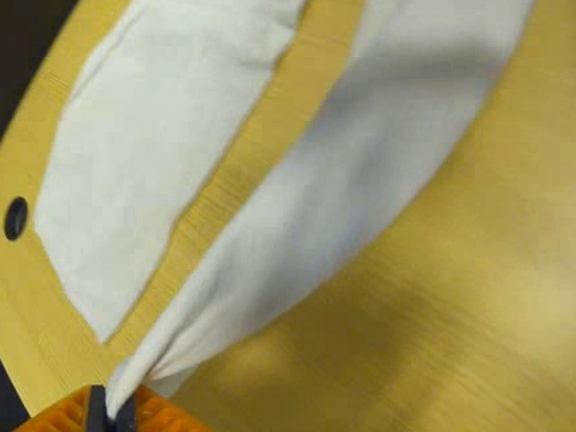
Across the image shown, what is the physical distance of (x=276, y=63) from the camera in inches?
11.20

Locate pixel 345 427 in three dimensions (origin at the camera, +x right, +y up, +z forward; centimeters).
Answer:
(4.3, -12.8, 21.0)

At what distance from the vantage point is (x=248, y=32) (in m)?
0.30

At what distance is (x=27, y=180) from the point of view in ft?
1.36

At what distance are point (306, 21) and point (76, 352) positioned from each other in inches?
13.79

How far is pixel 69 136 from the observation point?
0.36 metres

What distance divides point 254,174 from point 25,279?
280 mm

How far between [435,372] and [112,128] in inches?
12.73

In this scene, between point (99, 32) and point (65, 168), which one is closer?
point (65, 168)

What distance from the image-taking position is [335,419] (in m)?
0.21

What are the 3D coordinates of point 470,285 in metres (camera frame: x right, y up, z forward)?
(0.098, -0.039, 0.204)

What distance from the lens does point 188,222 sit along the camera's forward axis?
0.958 feet

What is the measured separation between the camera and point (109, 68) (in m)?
0.35

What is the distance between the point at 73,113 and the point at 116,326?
0.23 meters

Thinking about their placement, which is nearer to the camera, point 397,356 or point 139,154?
point 397,356

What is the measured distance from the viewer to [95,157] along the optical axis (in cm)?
34.2

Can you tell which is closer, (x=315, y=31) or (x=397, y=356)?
(x=397, y=356)

